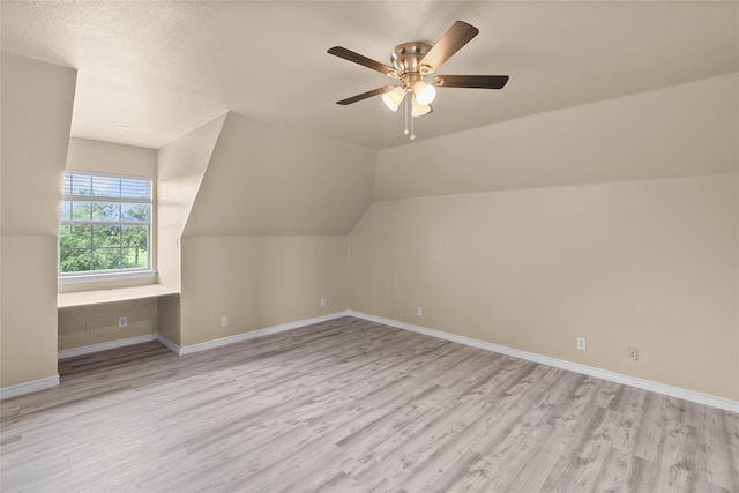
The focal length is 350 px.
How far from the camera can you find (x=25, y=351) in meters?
3.03

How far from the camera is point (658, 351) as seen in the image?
3158 millimetres

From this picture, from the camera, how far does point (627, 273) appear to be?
3.32m

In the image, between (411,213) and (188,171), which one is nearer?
(188,171)

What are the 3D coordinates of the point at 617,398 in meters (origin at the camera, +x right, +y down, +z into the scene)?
(2.15, 1.33, 3.02)

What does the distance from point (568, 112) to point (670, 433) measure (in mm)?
2634

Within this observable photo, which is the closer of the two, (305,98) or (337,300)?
(305,98)

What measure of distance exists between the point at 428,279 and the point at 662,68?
3228 mm

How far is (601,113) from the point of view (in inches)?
117

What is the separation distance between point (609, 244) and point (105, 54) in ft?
14.3

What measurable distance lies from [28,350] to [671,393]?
18.7 feet

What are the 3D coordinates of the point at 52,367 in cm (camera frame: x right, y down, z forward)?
(-290, 111, 318)

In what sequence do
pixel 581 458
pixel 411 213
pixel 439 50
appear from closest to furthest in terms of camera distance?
pixel 439 50 → pixel 581 458 → pixel 411 213

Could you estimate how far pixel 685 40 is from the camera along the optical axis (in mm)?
2004

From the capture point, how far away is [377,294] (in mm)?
5531

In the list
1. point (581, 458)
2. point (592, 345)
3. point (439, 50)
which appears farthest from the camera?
point (592, 345)

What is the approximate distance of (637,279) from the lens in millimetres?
3268

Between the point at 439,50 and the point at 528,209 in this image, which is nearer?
the point at 439,50

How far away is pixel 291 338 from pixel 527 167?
3561 mm

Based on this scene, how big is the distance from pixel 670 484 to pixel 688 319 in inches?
64.6

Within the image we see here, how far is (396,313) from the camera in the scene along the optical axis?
5266 millimetres

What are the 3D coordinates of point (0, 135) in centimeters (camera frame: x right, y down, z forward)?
(-263, -79, 248)

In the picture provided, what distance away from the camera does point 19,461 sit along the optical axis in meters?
2.16
